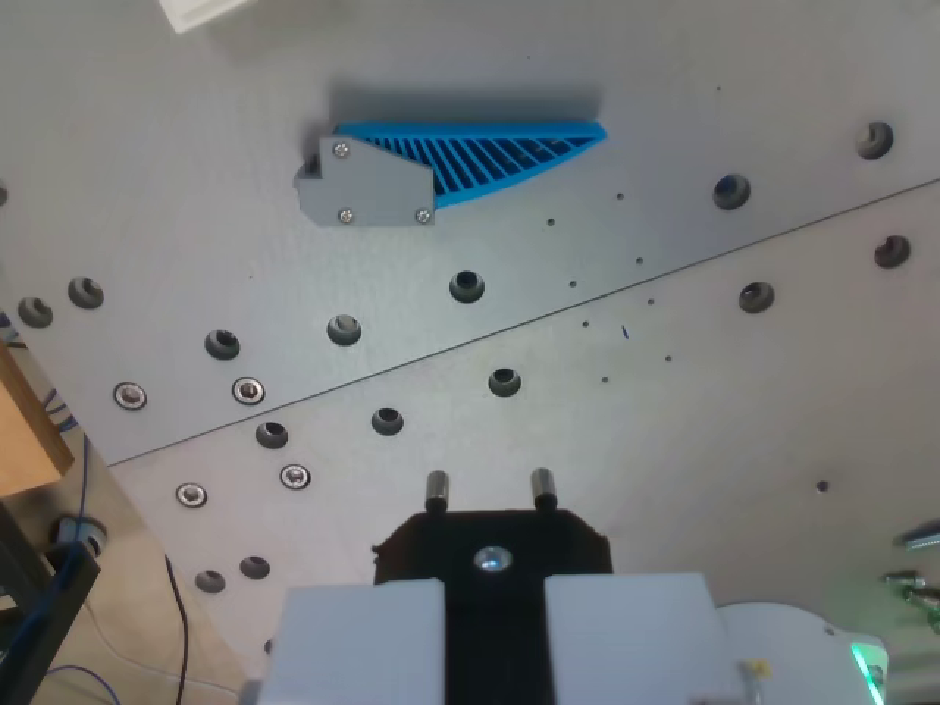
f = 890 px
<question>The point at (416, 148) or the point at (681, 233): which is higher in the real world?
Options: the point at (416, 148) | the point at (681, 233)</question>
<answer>the point at (416, 148)</answer>
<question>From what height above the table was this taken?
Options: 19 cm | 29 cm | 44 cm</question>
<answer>44 cm</answer>
